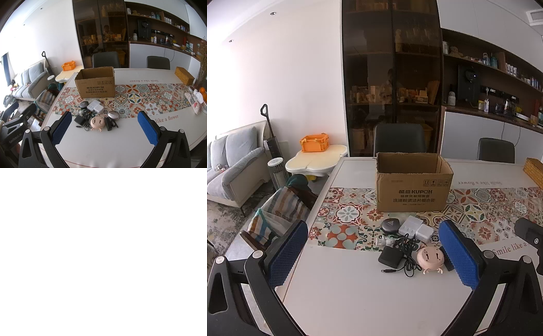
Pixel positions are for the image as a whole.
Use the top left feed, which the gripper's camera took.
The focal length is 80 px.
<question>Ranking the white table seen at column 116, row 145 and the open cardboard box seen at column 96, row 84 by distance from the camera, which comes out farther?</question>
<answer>The more distant is the open cardboard box.</answer>
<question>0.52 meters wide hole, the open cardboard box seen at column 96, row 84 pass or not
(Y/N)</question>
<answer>Y</answer>
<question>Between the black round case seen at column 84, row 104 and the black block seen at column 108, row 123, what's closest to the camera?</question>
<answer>The black block is closer.</answer>
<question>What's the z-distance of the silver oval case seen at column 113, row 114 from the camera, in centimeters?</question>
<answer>37.9 centimeters or so.</answer>
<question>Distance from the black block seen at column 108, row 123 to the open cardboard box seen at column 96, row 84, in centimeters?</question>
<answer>~22.5 centimeters</answer>
